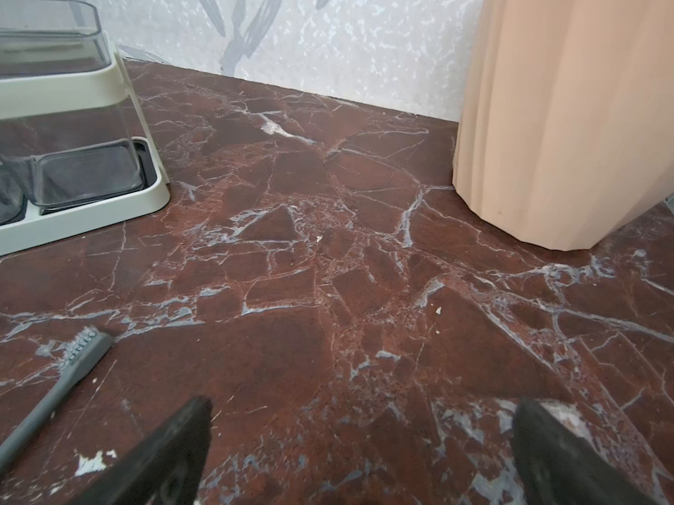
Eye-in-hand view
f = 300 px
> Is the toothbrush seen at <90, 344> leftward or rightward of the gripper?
left
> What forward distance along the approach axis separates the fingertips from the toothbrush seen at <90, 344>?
approximately 58 mm
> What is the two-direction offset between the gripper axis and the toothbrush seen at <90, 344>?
left: 144 mm; down: 33 mm
